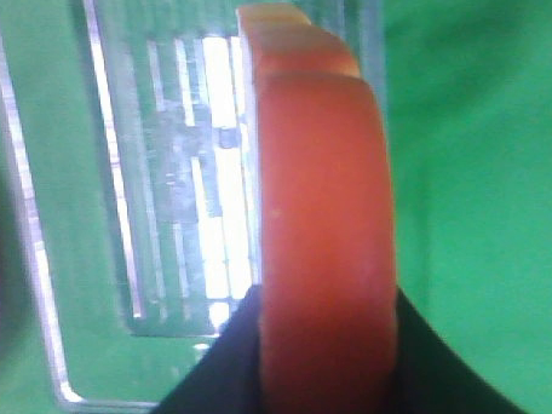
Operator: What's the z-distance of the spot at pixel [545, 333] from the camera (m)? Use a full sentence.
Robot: Relative to the camera, the spot at pixel [545, 333] sits at a depth of 0.256 m.
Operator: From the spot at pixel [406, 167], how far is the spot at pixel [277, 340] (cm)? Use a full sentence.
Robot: From the spot at pixel [406, 167] to the spot at pixel [277, 340] it is 17.9 cm.
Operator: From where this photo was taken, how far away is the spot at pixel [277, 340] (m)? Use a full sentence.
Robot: The spot at pixel [277, 340] sits 0.075 m from the camera.
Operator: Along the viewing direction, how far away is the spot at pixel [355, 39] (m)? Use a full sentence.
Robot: In this image, the depth of the spot at pixel [355, 39] is roughly 0.229 m.
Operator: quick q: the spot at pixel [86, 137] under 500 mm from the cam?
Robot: yes
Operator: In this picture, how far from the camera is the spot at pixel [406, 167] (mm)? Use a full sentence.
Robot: In this image, the depth of the spot at pixel [406, 167] is roughly 243 mm.
